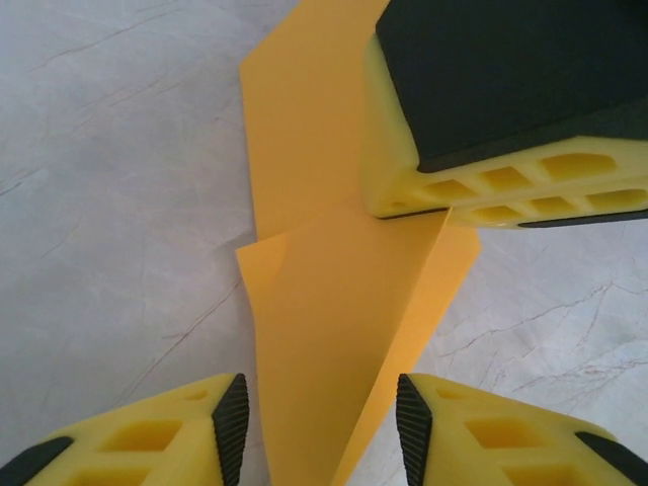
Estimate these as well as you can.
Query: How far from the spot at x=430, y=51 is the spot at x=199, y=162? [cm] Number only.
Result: 11.4
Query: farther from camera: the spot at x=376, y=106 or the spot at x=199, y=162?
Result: spot at x=199, y=162
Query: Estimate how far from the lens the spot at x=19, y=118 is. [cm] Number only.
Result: 14.8
